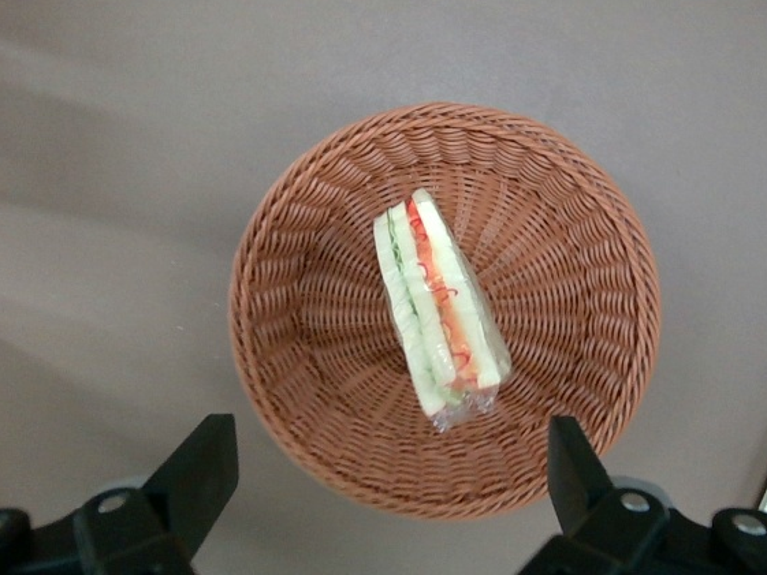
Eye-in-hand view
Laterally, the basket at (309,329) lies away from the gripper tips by 0.084 m to the left.
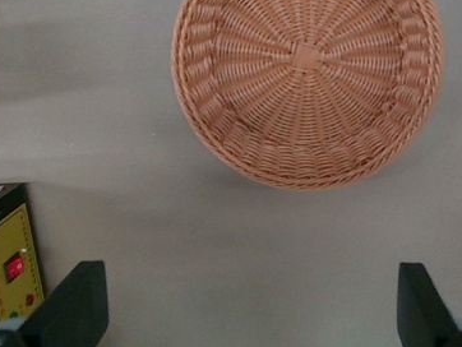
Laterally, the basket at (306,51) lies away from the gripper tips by 0.030 m to the right.
